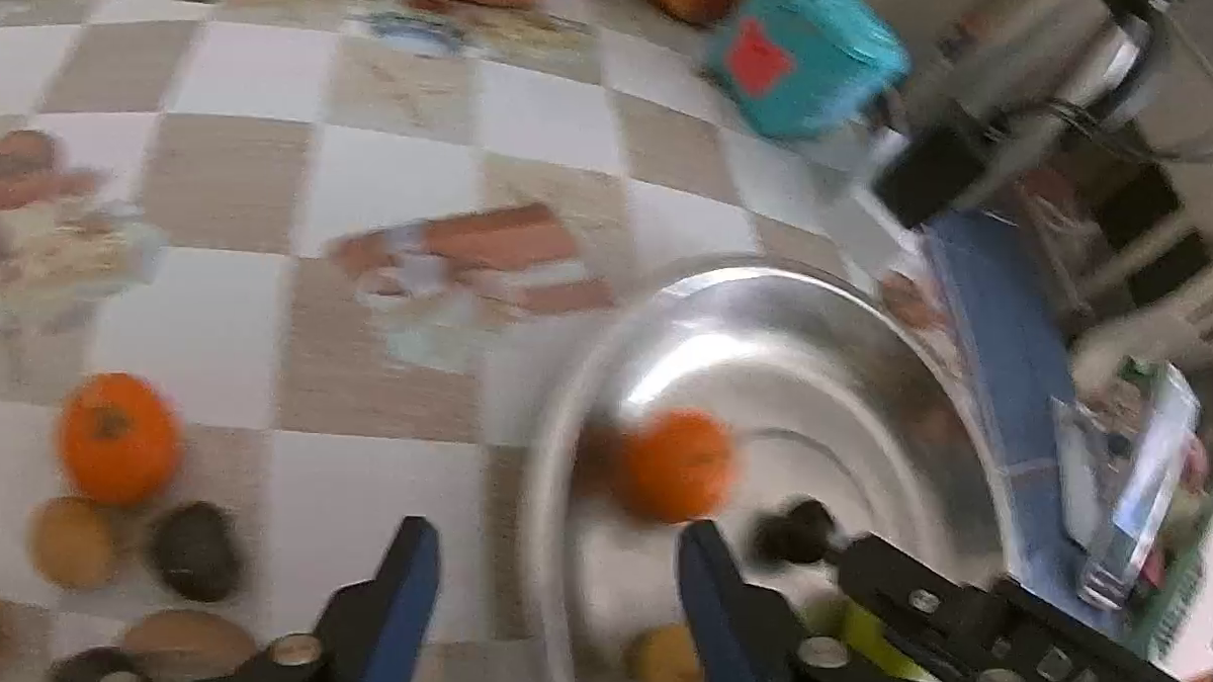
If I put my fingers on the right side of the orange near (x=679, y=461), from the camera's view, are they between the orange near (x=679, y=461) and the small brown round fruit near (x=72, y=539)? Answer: no
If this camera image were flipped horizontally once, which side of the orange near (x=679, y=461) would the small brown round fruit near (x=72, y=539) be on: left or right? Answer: right
